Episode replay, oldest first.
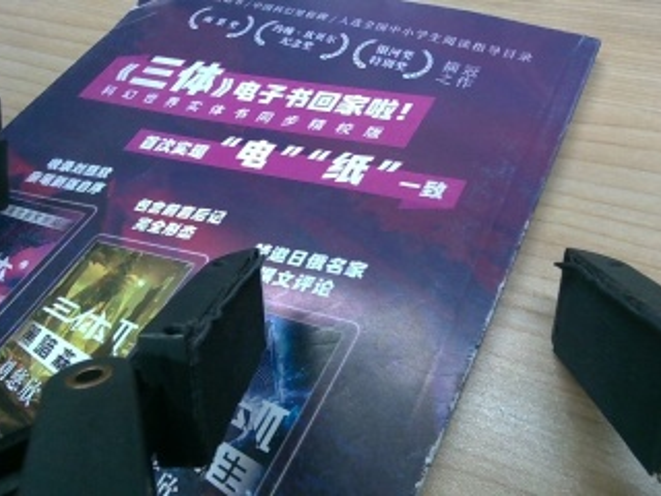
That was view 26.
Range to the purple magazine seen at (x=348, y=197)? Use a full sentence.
The purple magazine seen at (x=348, y=197) appears at a camera distance of 0.126 m.
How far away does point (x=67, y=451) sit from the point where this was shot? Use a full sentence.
From where the picture was taken, point (x=67, y=451) is about 0.053 m away.
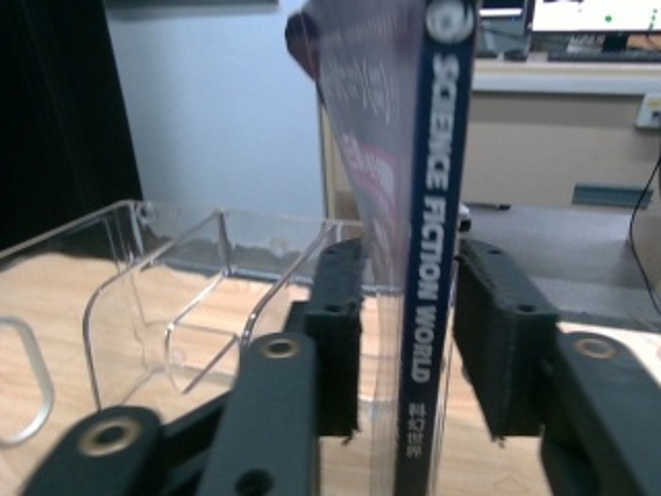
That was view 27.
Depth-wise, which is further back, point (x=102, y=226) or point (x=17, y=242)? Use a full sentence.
As for point (x=102, y=226) and point (x=17, y=242), the farther away is point (x=17, y=242).
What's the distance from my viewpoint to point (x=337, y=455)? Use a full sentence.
As far as I can tell, point (x=337, y=455) is 0.294 m from the camera.
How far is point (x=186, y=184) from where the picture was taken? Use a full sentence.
The camera sees point (x=186, y=184) at a depth of 1.749 m.
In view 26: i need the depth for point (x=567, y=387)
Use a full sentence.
The photo places point (x=567, y=387) at a depth of 0.096 m.
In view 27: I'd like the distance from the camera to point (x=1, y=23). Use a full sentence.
The z-distance from the camera to point (x=1, y=23) is 1.281 m.
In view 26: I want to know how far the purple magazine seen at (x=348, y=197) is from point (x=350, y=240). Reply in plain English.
Straight-line distance, the purple magazine seen at (x=348, y=197) to point (x=350, y=240): 0.015 m.
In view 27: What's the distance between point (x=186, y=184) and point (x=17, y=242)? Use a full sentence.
The actual distance between point (x=186, y=184) and point (x=17, y=242) is close to 0.555 m.
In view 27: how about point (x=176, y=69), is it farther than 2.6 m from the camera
no
